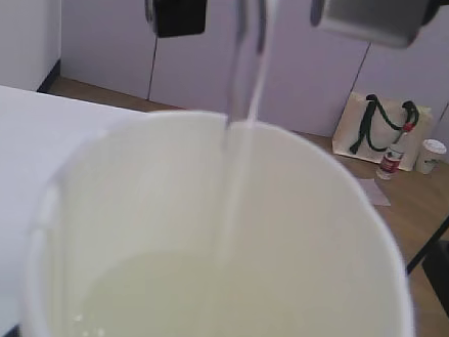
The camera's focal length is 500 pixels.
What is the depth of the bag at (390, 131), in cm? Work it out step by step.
Physical span ≈ 33.1 cm
Opposite edges: (341, 119), (424, 139)
Apparent span = √((424 − 341)² + (139 − 119)²) = 85 px
Distance = focal length × physical span / apparent span = 500 × 33.1 / 85 = 194.7 cm
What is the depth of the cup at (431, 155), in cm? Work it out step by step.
Physical span ≈ 13.8 cm
Opposite edges: (426, 173), (436, 140)
Apparent span = √((436 − 426)² + (173 − 140)²) = 34 px
Distance = focal length × physical span / apparent span = 500 × 13.8 / 34 = 202.9 cm
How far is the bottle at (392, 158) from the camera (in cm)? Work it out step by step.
Physical span ≈ 23.9 cm
Opposite edges: (382, 178), (410, 123)
Apparent span = √((410 − 382)² + (178 − 123)²) = 62 px
Distance = focal length × physical span / apparent span = 500 × 23.9 / 62 = 192.7 cm
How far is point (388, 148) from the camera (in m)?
2.043
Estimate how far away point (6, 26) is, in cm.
136.6
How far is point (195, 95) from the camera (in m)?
2.052
